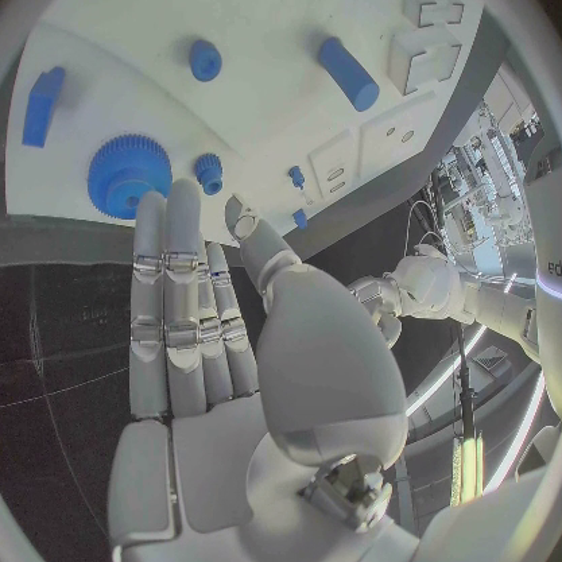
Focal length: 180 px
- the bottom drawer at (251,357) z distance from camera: Not in the image.
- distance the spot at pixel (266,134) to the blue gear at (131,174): 96 millimetres.
